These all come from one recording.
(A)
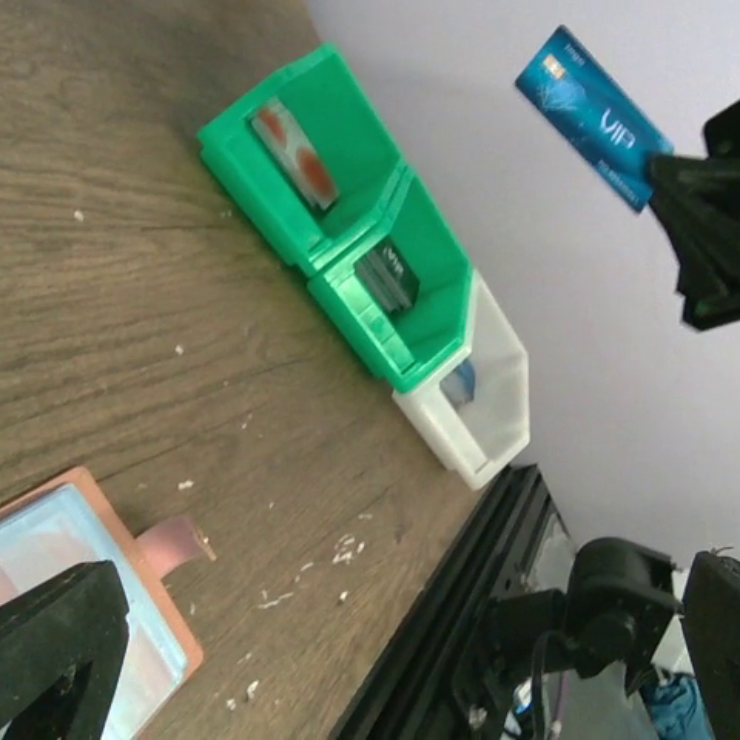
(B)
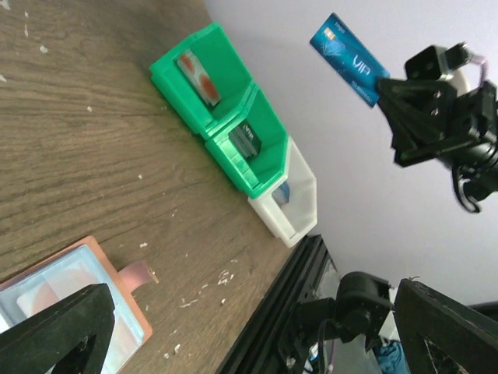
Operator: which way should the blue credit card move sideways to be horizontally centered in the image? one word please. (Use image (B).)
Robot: left
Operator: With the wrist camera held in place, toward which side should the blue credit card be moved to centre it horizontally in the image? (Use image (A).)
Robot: left
